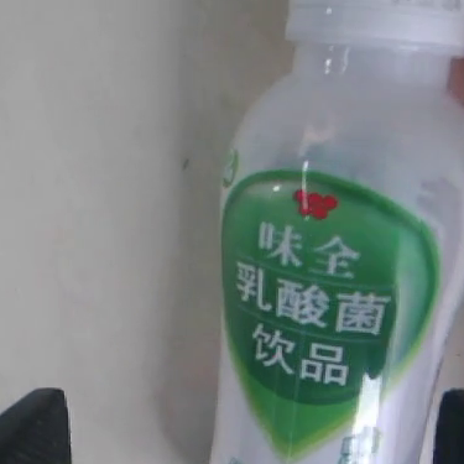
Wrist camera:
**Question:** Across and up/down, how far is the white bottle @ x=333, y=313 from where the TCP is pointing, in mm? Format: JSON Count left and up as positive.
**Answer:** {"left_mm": -18, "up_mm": 17}

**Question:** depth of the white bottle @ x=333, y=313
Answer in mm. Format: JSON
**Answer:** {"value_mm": 129}

